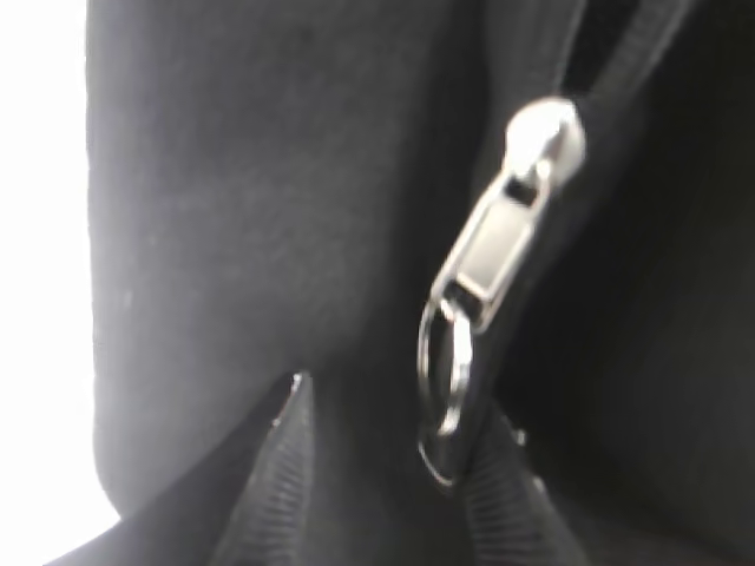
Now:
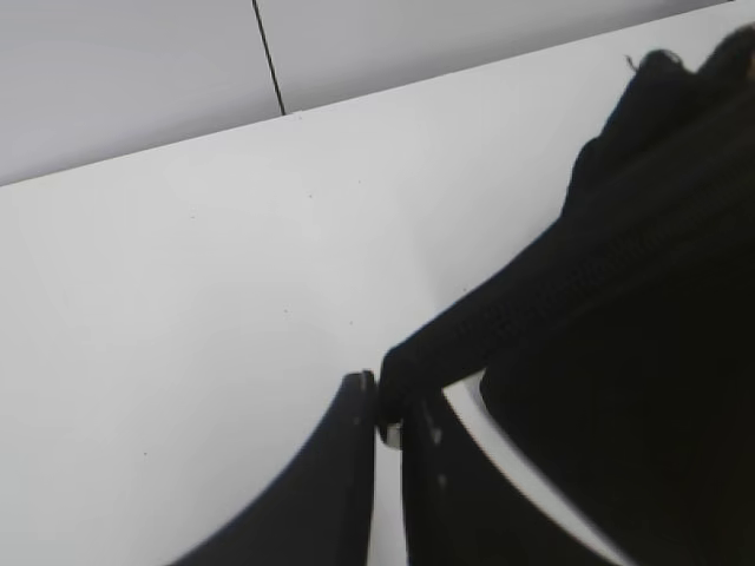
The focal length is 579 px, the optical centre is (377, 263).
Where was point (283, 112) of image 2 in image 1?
out of view
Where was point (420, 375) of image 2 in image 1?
moved
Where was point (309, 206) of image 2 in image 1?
out of view
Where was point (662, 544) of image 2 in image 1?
out of view
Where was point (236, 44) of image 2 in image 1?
out of view
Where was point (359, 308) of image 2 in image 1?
out of view
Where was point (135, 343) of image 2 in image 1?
out of view
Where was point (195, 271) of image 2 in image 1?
out of view
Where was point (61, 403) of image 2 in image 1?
out of view
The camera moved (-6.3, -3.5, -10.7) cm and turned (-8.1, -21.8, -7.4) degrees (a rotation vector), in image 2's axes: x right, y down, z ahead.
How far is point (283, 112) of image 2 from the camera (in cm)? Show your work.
In image 1: out of view, so can't triangulate
Depth by eye ≈ 45.1 cm
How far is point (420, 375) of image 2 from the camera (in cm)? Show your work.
In image 1: it moved, so can't triangulate
Depth by eye ≈ 10.6 cm
